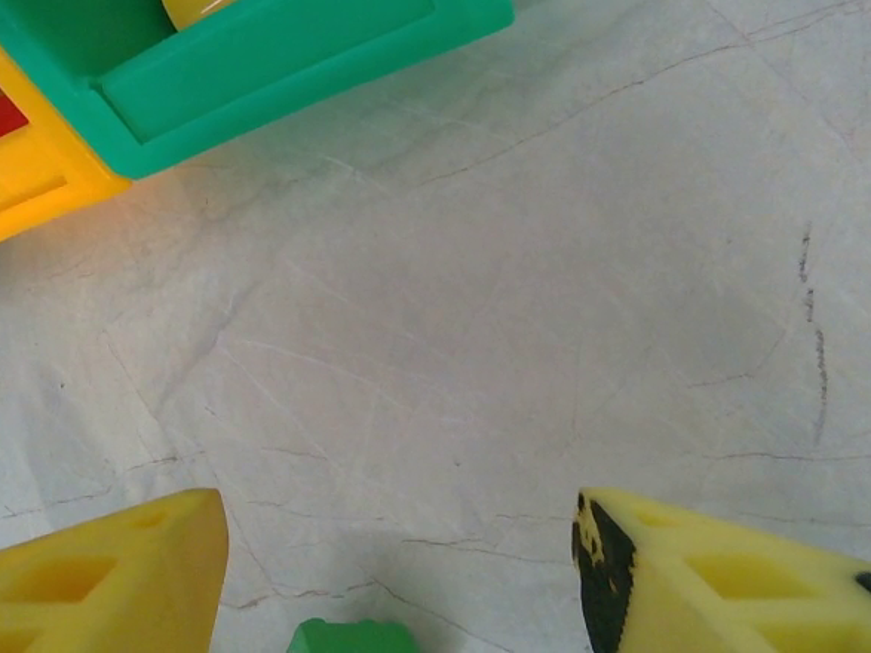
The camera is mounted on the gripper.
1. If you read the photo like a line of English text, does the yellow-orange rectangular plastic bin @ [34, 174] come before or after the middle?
before
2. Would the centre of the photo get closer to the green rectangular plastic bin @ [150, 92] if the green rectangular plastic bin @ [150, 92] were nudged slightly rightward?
yes
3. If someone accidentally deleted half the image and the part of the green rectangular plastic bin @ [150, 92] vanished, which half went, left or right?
left
